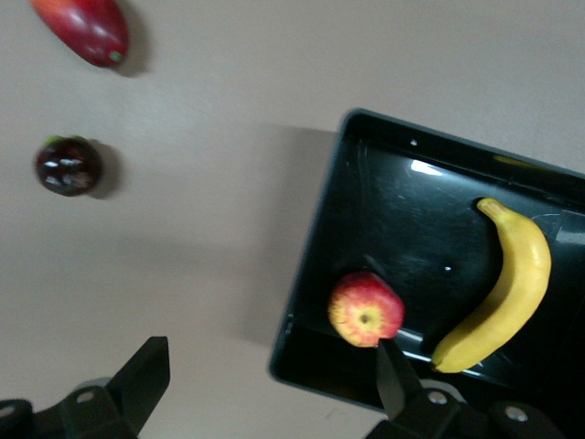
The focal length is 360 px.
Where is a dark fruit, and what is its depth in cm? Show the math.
Position in the image: (68, 165)
Opposite edges: (69, 137), (69, 196)
Size in the image = 196 - 137 = 59 px
Actual size ≈ 5.8 cm
Distance from the camera = focal length · actual size / size in the image = 360 · 5.8 / 59 = 35.4 cm
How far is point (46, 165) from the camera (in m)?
0.34
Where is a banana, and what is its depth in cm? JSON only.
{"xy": [505, 289], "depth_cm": 35.7}
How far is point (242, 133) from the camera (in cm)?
37.7
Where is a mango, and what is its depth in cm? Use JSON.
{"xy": [84, 30], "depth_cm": 32.0}
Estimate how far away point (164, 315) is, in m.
0.42
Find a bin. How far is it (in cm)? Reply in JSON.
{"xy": [315, 265], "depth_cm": 39.5}
